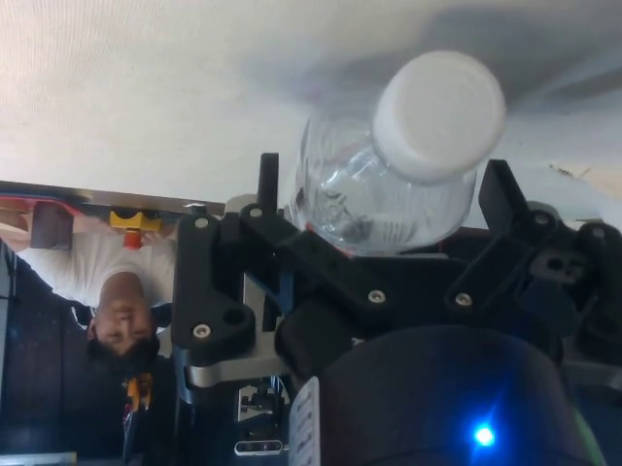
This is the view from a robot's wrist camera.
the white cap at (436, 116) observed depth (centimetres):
15
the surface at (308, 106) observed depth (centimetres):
26
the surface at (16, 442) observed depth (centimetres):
432
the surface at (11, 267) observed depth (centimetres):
417
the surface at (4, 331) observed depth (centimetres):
422
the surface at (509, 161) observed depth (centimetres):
35
